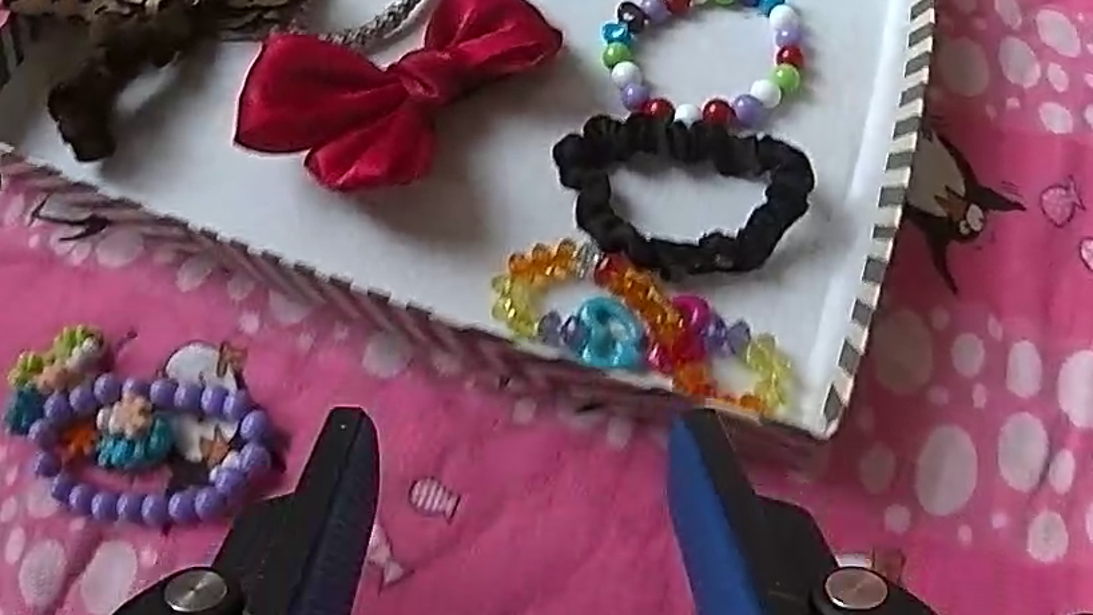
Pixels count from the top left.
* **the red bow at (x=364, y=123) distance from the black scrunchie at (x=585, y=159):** 7 cm
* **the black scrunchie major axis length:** 7 cm
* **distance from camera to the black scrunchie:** 25 cm
